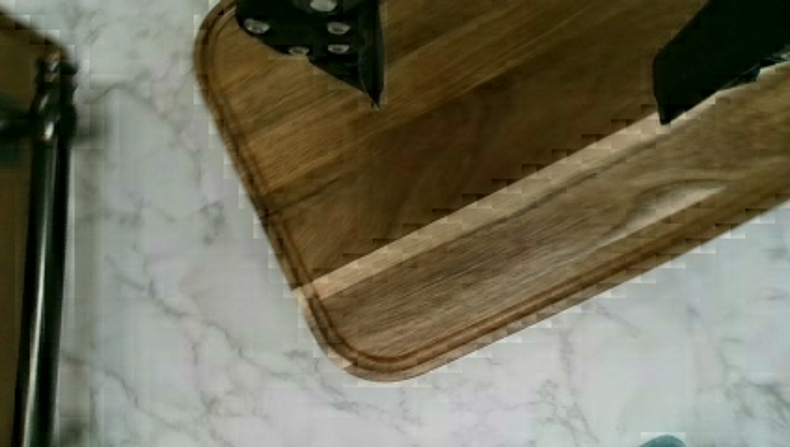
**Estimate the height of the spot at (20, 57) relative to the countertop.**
5.2 cm

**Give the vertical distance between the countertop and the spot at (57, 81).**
8.0 cm

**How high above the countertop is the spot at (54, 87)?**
8.0 cm

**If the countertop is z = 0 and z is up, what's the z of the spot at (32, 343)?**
8.4 cm

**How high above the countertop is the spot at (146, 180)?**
0.0 cm

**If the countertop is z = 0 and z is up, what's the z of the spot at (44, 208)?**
8.0 cm

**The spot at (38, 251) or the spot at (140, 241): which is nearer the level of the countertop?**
the spot at (140, 241)

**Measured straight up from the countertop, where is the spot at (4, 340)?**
4.6 cm

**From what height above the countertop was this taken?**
40.8 cm

